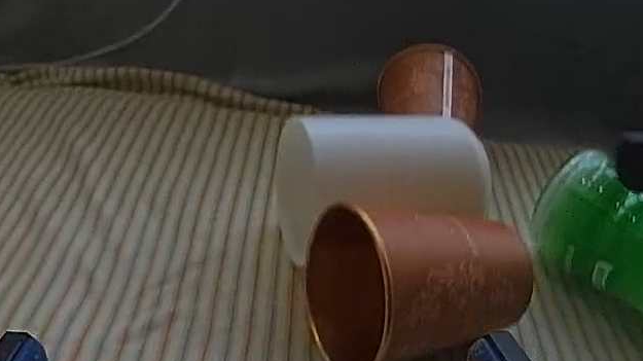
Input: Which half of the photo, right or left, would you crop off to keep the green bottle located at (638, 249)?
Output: Left.
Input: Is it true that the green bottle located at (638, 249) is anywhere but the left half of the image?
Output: Yes.
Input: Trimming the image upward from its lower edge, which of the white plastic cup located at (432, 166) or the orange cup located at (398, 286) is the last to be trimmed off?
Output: The white plastic cup.
